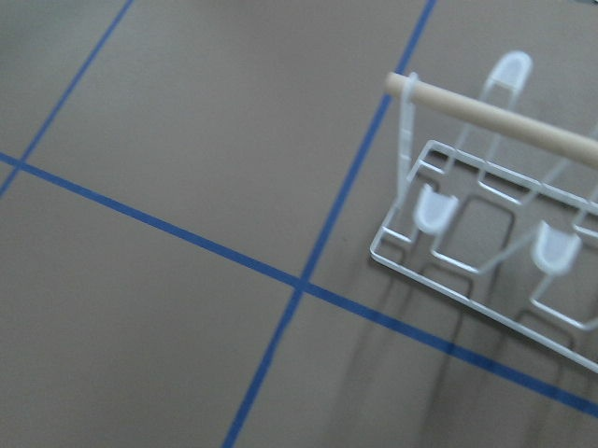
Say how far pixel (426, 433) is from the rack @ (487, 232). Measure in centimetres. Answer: That's roughly 18.1 cm.
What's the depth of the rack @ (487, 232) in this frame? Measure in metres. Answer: Maybe 0.393 m.
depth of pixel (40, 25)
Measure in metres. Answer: Its depth is about 0.626 m.
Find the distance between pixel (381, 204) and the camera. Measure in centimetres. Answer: I'd say 42.4 cm.
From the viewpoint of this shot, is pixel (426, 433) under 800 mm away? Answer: yes
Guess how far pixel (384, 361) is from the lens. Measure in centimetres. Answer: Close to 37.1 cm.
